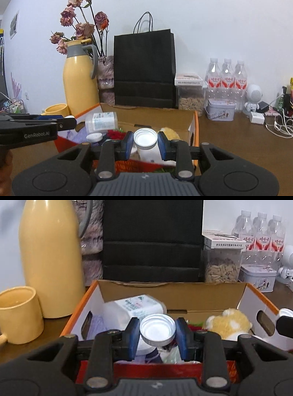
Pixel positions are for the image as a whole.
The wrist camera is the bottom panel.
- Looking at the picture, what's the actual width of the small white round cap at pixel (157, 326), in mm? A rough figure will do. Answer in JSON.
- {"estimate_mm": 24}
